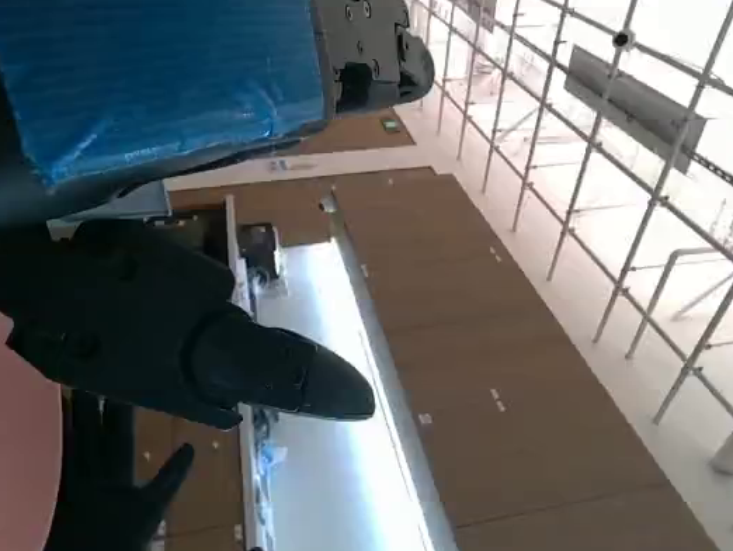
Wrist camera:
Question: From this vantage point, how far off is the point at 549,255? Report lengths in cm. Just the number.
Answer: 386

Question: What depth would a depth sensor at the camera report for the point at 572,212? Report lengths in cm. Just the number.
Answer: 388

Question: Depth-wise, which is further back, the point at 289,217 or the point at 410,391?
Answer: point at 289,217

Question: Report the depth value at the point at 539,323. Report lengths in cm. Just the number.
Answer: 314

Question: Which is closer: the point at 577,547, the point at 714,135?
Answer: point at 577,547

